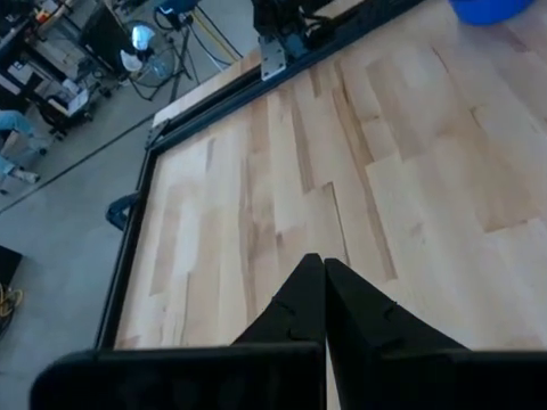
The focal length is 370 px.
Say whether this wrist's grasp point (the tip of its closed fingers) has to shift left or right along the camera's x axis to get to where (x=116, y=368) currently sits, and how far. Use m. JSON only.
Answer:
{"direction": "left", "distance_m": 0.031}

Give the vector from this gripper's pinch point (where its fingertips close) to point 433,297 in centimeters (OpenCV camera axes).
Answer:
(12.5, 6.2, 20.7)

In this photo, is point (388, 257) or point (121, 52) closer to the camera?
point (388, 257)

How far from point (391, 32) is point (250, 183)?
1.054ft

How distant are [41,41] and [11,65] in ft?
1.18

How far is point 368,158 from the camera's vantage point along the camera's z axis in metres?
0.45

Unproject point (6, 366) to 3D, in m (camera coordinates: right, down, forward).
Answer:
(-1.677, 1.015, 2.386)

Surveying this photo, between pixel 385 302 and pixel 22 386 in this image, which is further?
pixel 22 386

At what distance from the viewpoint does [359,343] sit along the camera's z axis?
0.07 meters

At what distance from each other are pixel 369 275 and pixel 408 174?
12.3cm

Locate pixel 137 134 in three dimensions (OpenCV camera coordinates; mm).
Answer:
(-1177, -608, 3275)

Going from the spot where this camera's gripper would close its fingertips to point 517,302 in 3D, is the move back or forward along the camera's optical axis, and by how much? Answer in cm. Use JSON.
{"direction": "forward", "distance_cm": 16.8}

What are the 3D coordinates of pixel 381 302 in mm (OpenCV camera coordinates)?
(22, 20, 75)

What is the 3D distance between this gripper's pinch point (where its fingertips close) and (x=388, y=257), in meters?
0.27

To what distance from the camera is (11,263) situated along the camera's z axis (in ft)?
10.21

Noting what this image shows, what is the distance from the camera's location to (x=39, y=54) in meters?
3.84

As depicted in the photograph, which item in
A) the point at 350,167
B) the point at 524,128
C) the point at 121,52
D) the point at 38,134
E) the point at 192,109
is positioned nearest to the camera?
the point at 524,128

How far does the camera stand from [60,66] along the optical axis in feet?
13.36

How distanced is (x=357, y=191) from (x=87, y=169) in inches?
139.14

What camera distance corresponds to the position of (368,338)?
63 millimetres

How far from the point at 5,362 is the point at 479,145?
3006 millimetres

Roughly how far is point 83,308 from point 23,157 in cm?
293.0

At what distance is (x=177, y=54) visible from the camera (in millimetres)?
3647

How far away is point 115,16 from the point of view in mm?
3837

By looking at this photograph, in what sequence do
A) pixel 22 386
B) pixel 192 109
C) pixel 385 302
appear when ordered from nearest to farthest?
pixel 385 302 < pixel 192 109 < pixel 22 386

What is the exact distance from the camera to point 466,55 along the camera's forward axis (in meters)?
0.45

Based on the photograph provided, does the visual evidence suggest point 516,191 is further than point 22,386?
No
